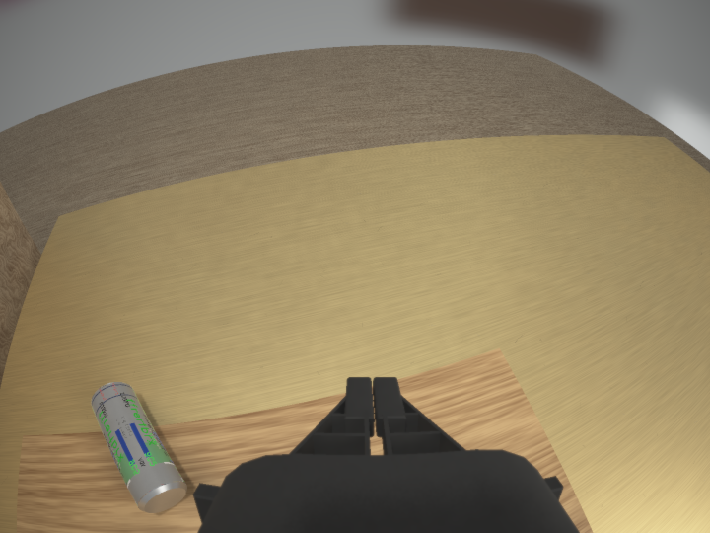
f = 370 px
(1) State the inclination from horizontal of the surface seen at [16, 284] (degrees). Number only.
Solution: 90
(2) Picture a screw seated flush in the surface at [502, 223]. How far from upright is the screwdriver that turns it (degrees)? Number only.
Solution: 0
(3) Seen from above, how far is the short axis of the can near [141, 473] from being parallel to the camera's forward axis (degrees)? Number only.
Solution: 47
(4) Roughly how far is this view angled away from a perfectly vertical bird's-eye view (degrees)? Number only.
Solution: 44
